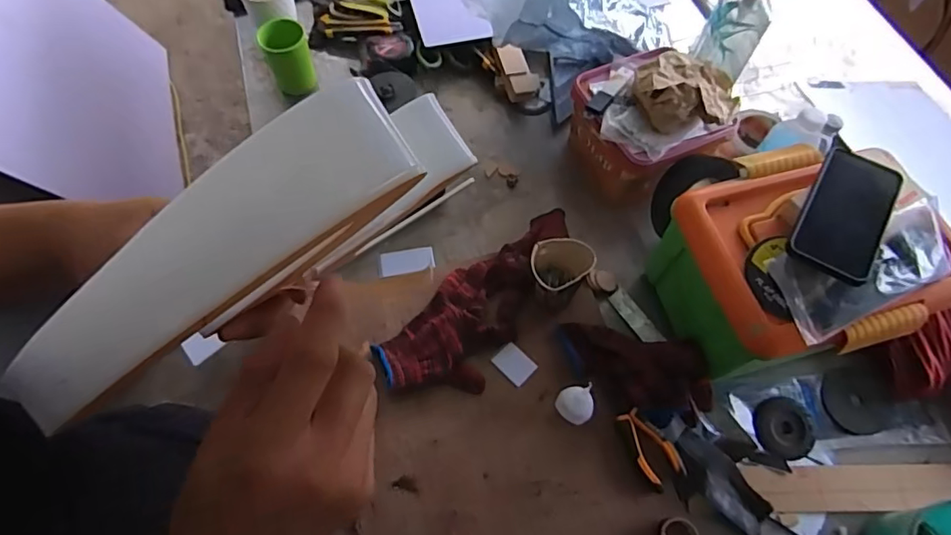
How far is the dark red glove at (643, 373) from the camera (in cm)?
68.8
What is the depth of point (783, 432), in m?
0.683
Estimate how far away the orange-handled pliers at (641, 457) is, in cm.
65.6
